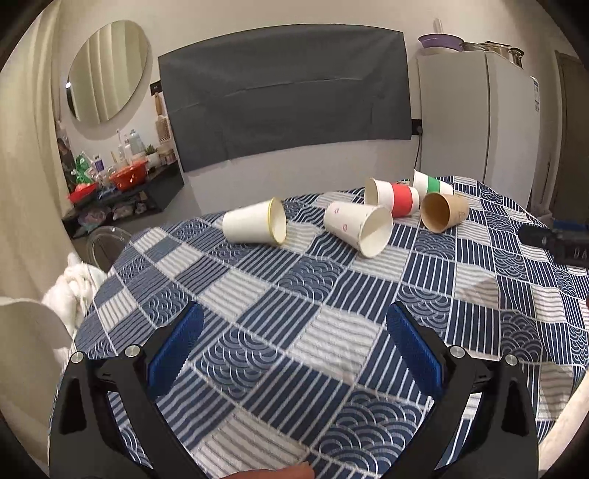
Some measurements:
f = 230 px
Comparing the brown cup at x=444, y=212 with the grey covered screen at x=284, y=92, the nearer to the camera is the brown cup.
Comparing the cluttered low shelf at x=165, y=185 with the plain white cup at x=254, y=222, the nearer to the camera is the plain white cup.
The grey covered screen at x=284, y=92 and the brown cup at x=444, y=212 are thirty-two inches apart.
In the real scene, the cluttered low shelf at x=165, y=185 and the red-banded cup at x=393, y=197 are separated by thirty-four inches, point to point.
Going straight from the green-banded cup at x=431, y=184 to the plain white cup at x=254, y=222 covers thirteen inches.
At its longest, the plain white cup at x=254, y=222 measures roughly four inches.
